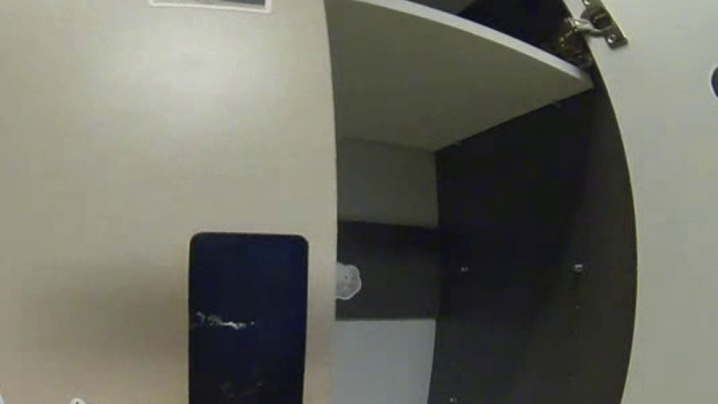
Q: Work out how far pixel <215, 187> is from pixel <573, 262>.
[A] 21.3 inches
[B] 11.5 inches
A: [B] 11.5 inches
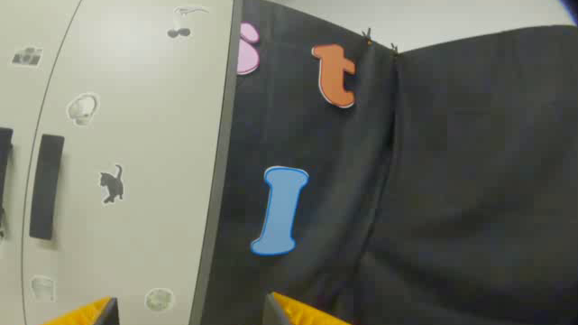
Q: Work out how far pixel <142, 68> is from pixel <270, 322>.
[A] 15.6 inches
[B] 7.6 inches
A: [A] 15.6 inches
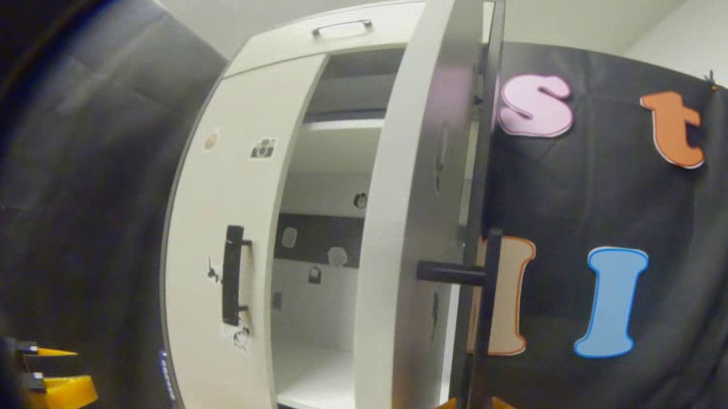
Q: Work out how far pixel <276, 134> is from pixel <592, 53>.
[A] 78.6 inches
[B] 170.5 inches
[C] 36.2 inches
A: [C] 36.2 inches
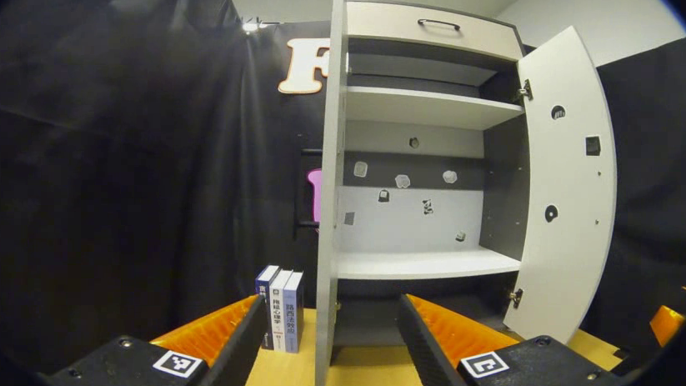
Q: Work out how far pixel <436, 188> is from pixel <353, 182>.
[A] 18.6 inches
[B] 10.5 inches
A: [B] 10.5 inches
